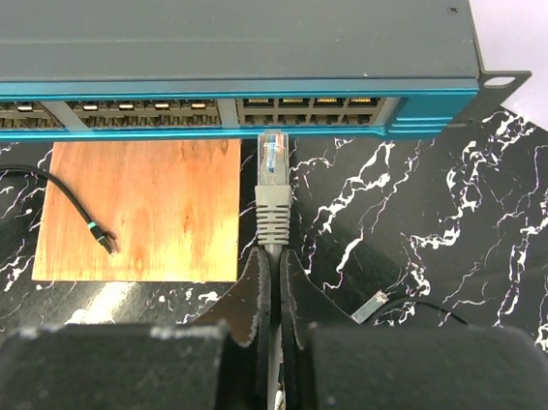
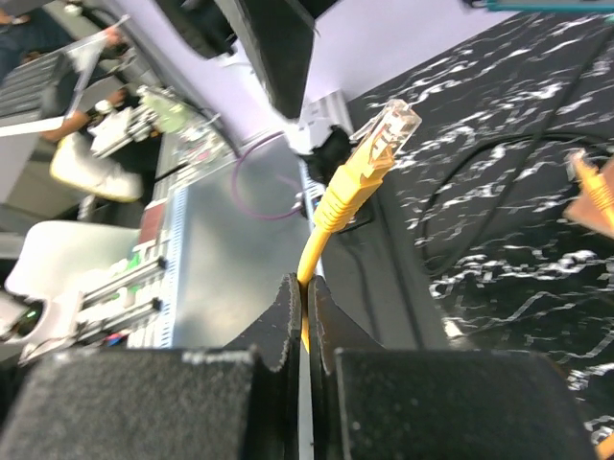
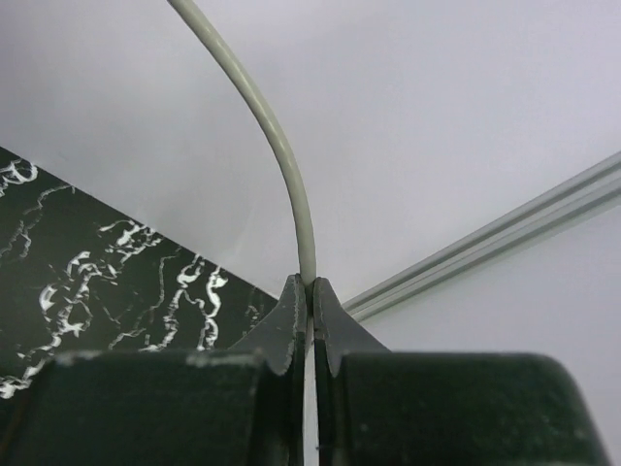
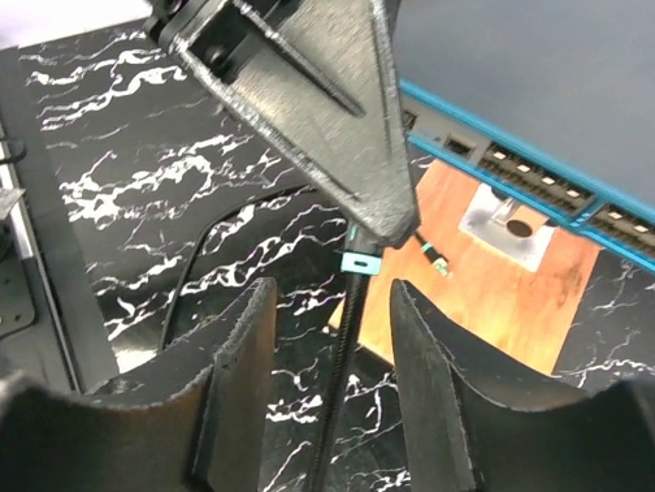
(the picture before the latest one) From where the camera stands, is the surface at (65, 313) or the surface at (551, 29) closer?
surface at (551, 29)
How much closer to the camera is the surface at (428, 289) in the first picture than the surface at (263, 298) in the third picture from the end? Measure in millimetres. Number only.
250
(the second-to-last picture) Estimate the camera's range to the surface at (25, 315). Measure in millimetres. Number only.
360
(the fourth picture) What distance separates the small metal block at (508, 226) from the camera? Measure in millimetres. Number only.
528
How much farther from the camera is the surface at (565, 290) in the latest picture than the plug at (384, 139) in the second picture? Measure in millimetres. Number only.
462
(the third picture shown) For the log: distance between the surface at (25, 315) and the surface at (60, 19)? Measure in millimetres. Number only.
268
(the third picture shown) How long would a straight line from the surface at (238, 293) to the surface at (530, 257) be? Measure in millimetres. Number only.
362
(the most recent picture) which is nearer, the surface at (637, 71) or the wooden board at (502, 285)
surface at (637, 71)
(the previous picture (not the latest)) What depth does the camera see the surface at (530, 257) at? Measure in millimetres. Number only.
376
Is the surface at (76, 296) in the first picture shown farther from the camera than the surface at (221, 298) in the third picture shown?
No.
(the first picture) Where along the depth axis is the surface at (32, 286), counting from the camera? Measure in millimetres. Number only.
421
